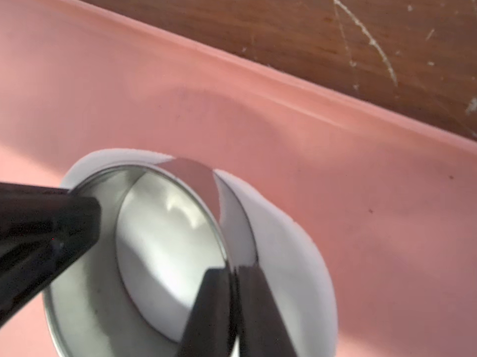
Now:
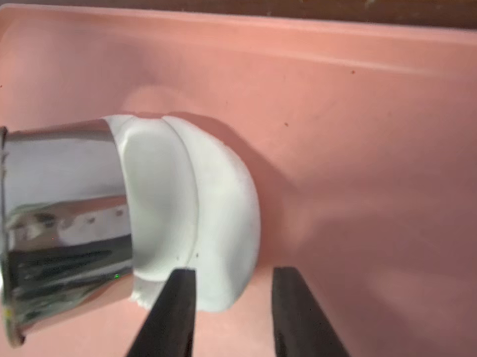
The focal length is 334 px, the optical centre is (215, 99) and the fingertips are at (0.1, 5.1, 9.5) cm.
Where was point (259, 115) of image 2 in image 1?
[338, 194]
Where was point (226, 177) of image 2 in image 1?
[293, 249]
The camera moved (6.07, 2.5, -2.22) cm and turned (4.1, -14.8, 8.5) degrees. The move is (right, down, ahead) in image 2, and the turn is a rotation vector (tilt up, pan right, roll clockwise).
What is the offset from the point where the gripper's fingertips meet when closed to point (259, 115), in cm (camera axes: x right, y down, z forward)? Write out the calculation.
In image 1: (338, 194)
Lens distortion: small
Without the rotation = (338, 194) rotated by (-4.1, 14.8, -8.5) degrees = (471, 207)
Disparity in x = 471 - 259 = 212 px
Pixels from centre = 471 - 215 = 256 px
Depth = (focal length * move right - pixels from centre * move ahead) / disparity = (334 * 6.07 - 256 * (-2.22)) / 212 = (2027.38 - (-568.32)) / 212 = 2595.7 / 212 = 12.2 cm
Right of the camera = (x - centre x) * depth / focal length = (259 - 215) * 12.2 / 334 = 1.6 cm
Down from the camera = (y - centre y) * depth / focal length = (115 - 99) * 12.2 / 334 = 0.6 cm
Offset = (right, down, depth) - fingertips = (1.6, 0.6, 12.2) - (0.1, 5.1, 9.5) = (1.5, -4.5, 2.7) cm
If I closed now, would that point be between the fingertips? no
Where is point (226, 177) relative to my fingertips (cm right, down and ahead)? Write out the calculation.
In image 1: (293, 249)
Lens distortion: small
Without the rotation = (293, 249) rotated by (-4.1, 14.8, -8.5) degrees = (425, 276)
Disparity in x = 425 - 226 = 199 px
Pixels from centre = 425 - 215 = 210 px
Depth = (focal length * move right - pixels from centre * move ahead) / disparity = (334 * 6.07 - 210 * (-2.22)) / 199 = (2027.38 - (-466.2)) / 199 = 2493.58 / 199 = 12.5 cm
Right of the camera: about 0.4 cm
Down from the camera: about 2.7 cm
Offset = (right, down, depth) - fingertips = (0.4, 2.7, 12.5) - (0.1, 5.1, 9.5) = (0.3, -2.4, 3.0) cm
If I closed now, would that point be between the fingertips? no
